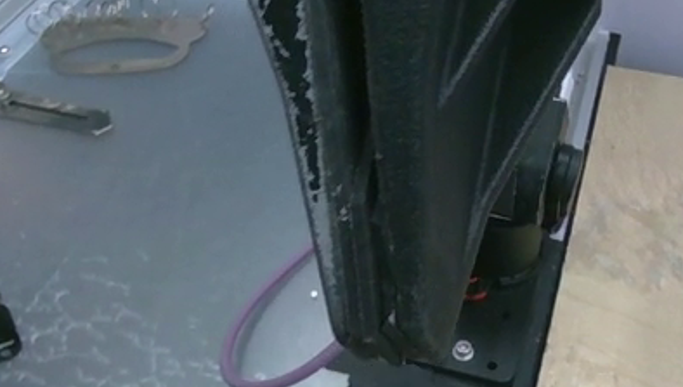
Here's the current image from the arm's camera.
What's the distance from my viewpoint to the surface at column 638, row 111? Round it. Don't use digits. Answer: Sixty-three centimetres.
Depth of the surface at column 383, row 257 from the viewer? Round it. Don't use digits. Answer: Eleven centimetres.
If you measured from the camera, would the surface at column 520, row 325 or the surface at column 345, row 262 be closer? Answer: The surface at column 345, row 262.
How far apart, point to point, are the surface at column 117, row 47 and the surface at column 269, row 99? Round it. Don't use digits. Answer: Seventeen centimetres.
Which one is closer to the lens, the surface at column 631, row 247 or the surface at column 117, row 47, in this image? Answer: The surface at column 631, row 247.
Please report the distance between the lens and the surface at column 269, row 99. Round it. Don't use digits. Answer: Sixty-seven centimetres.
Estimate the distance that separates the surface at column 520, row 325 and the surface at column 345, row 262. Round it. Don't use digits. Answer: Thirty-nine centimetres.
